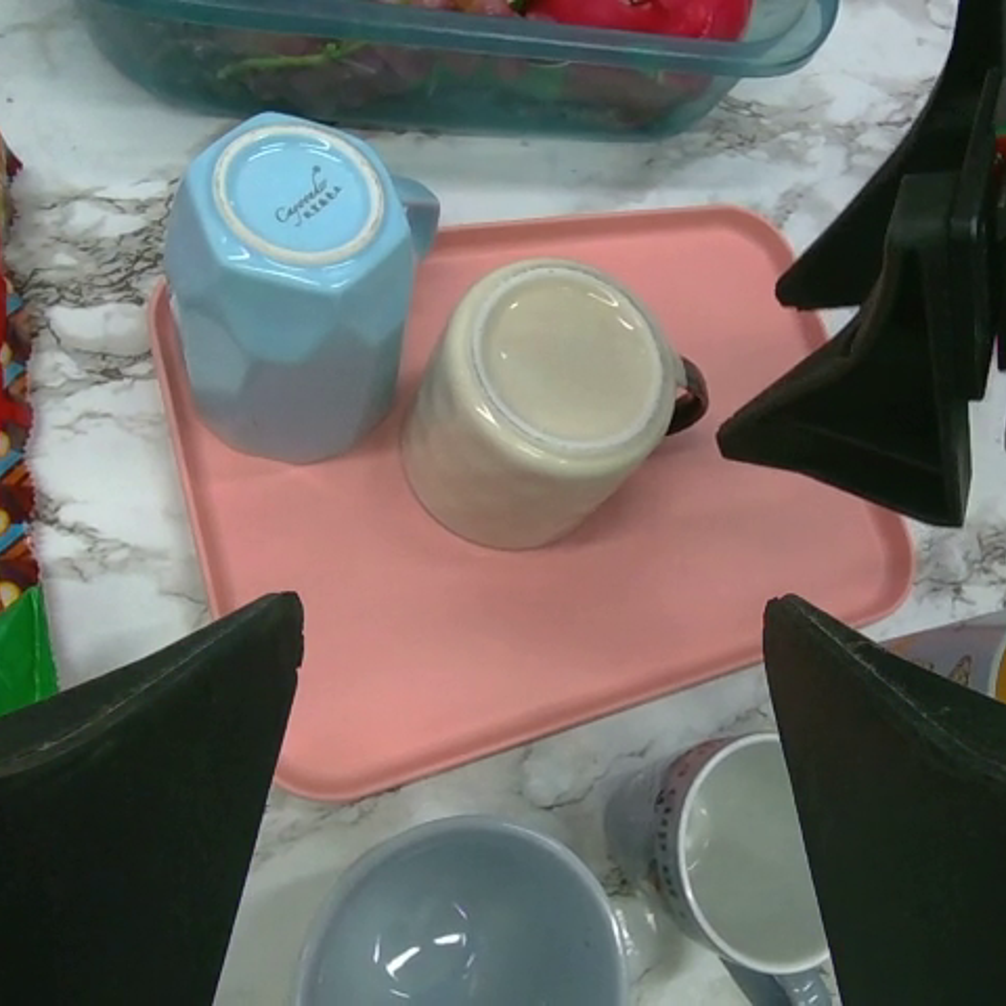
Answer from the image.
* **the mug at (x=296, y=239) physical width (centimetres):** 7
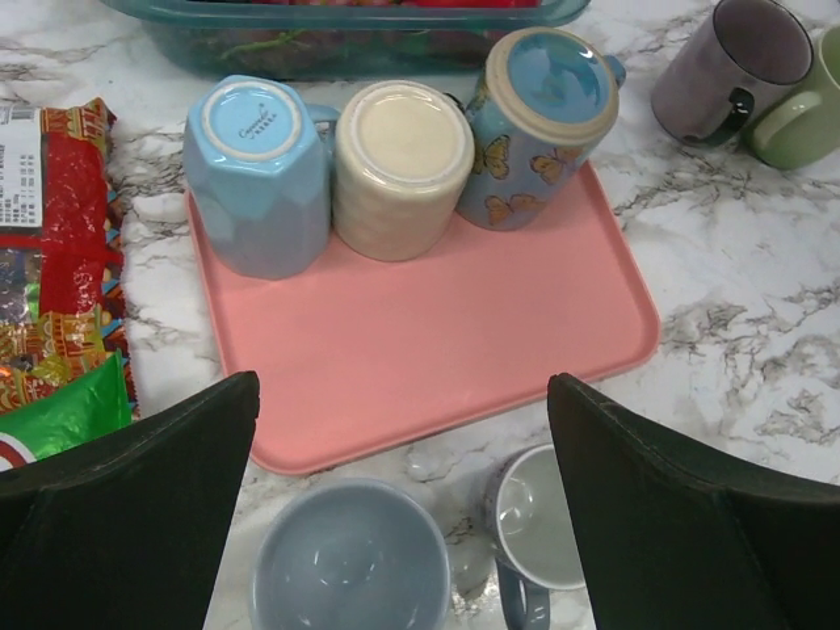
* **the small blue-grey mug at (x=544, y=105) physical width (centimetres):** 8
